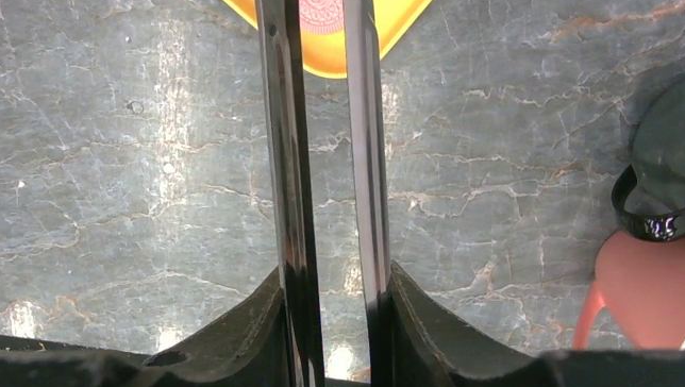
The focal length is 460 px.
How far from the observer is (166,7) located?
0.26 meters

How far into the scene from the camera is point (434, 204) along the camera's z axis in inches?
11.82

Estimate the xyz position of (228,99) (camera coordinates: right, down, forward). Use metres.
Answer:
(-0.069, -0.056, 0.278)

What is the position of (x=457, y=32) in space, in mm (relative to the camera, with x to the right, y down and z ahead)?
(66, -92, 266)

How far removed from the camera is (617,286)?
0.909ft

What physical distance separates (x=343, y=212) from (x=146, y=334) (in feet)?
0.58

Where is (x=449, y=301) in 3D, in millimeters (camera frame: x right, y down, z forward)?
(77, 78, 325)

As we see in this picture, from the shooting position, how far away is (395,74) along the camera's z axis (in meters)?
0.27

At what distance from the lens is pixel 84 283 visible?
1.052 ft

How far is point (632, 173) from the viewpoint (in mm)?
271

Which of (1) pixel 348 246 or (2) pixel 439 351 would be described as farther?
(1) pixel 348 246

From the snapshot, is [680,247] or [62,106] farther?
[62,106]

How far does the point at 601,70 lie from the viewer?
0.27 m

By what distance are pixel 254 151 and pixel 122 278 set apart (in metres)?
0.13

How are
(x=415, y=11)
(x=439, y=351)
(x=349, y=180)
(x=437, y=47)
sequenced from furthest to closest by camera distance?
1. (x=349, y=180)
2. (x=437, y=47)
3. (x=415, y=11)
4. (x=439, y=351)

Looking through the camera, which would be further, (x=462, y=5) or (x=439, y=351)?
(x=462, y=5)

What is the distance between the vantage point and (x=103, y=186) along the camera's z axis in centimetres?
29.7

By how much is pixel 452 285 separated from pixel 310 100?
16.1 centimetres

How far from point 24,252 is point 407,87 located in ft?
0.92

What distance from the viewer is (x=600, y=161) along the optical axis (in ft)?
0.95

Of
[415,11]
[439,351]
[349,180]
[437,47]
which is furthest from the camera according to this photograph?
[349,180]

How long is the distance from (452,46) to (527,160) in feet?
0.28
